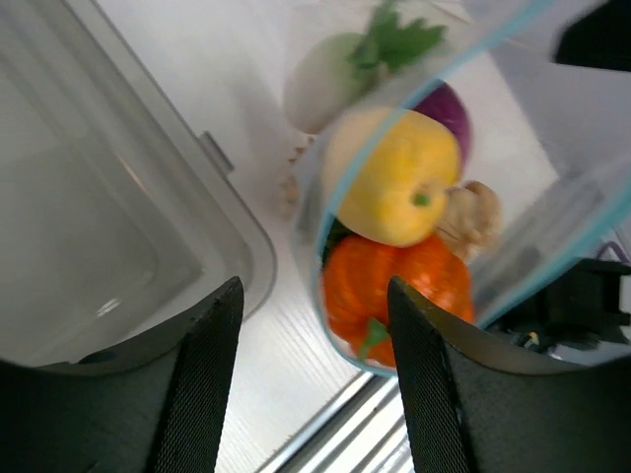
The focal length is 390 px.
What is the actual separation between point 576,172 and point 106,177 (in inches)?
26.71

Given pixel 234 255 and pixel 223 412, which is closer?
pixel 223 412

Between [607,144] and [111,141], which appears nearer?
[111,141]

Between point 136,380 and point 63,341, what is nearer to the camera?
point 136,380

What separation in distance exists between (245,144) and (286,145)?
44mm

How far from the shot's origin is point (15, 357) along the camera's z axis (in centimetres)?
28.1

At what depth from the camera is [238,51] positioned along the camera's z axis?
39.6 cm

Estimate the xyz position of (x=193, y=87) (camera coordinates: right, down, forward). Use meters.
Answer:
(-0.119, -0.141, 0.370)

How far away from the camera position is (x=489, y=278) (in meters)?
0.494

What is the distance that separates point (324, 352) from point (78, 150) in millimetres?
288

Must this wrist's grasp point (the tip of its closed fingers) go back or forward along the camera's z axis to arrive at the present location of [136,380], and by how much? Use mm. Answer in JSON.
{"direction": "back", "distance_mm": 86}

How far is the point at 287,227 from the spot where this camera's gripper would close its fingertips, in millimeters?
242

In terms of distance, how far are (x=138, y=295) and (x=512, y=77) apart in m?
0.616

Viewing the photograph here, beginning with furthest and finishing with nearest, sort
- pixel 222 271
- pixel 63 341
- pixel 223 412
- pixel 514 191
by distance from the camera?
pixel 514 191
pixel 222 271
pixel 63 341
pixel 223 412

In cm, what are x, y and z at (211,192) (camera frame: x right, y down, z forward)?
(-10.0, -3.9, 36.2)

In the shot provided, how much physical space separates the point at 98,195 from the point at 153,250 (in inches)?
2.51

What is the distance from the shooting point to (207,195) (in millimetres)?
361

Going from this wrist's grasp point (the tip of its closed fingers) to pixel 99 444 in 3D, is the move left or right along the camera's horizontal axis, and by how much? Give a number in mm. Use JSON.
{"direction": "left", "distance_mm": 31}

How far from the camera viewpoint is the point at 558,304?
0.388 m

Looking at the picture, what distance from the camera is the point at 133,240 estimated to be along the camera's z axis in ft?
1.074

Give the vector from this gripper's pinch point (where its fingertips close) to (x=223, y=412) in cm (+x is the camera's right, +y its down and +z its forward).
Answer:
(-2.7, 3.8, -3.1)

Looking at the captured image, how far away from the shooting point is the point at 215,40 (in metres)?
0.387

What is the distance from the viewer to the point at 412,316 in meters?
0.111

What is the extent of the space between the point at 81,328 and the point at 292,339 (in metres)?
0.179

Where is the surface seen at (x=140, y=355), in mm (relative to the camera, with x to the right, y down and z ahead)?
(-36, 25, 77)

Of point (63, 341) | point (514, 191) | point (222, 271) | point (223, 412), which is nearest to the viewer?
point (223, 412)

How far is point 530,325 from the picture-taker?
425mm
